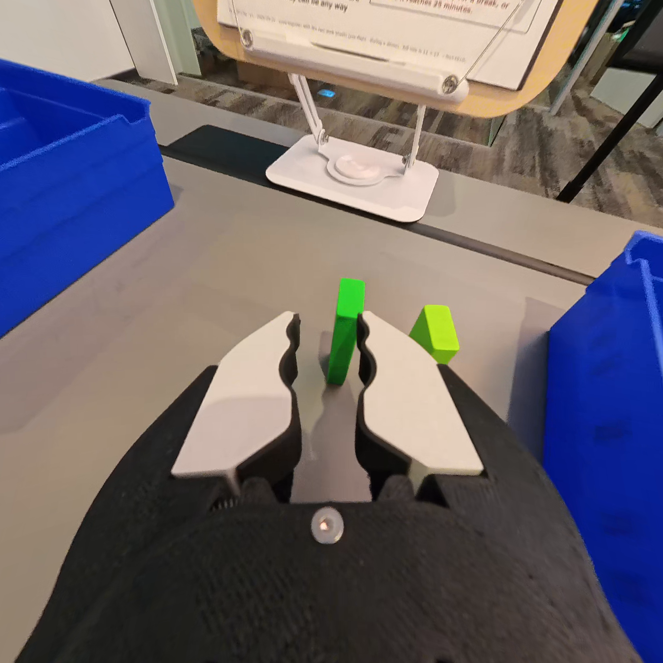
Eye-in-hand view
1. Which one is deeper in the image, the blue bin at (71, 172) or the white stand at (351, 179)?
The white stand.
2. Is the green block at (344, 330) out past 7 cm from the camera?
Yep.
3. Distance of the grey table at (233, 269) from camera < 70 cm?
Yep.
